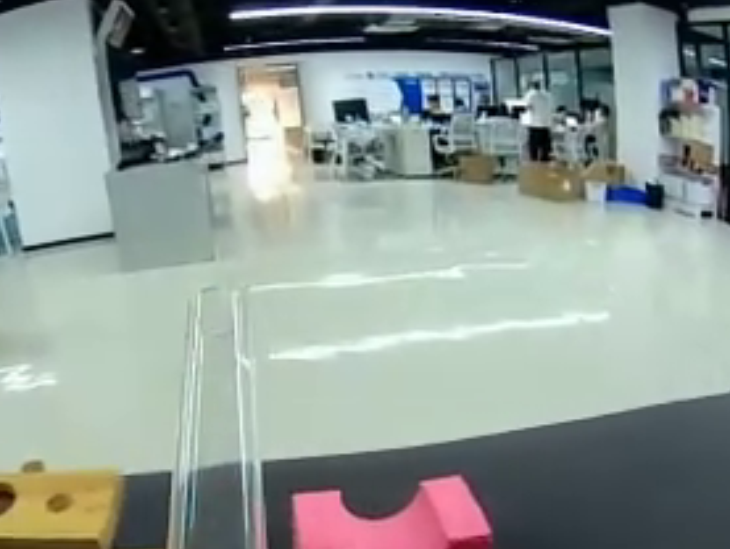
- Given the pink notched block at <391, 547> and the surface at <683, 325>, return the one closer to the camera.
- The pink notched block at <391, 547>.
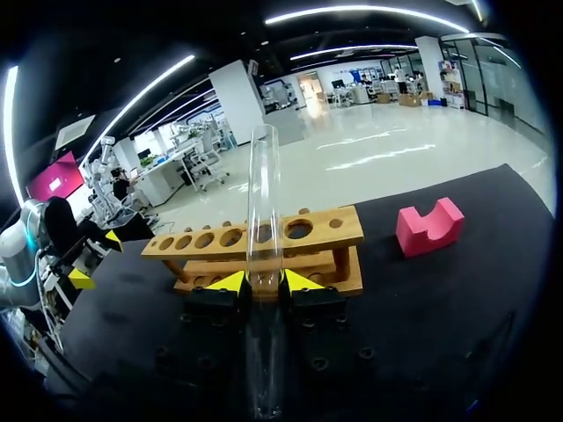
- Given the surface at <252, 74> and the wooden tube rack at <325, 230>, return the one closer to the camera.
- The wooden tube rack at <325, 230>.
